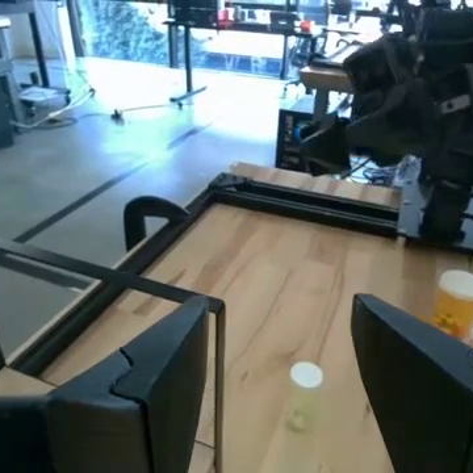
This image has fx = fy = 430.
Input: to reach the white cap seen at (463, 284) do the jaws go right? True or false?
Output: true
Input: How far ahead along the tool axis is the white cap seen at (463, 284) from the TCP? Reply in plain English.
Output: The forward offset of the white cap seen at (463, 284) from the gripper's fingertips along the tool axis is 12.2 in.
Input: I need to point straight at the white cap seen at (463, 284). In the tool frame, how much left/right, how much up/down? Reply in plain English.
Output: To line the gripper up with the white cap seen at (463, 284) in its own frame, it should move 8.8 in right and 5.5 in down.
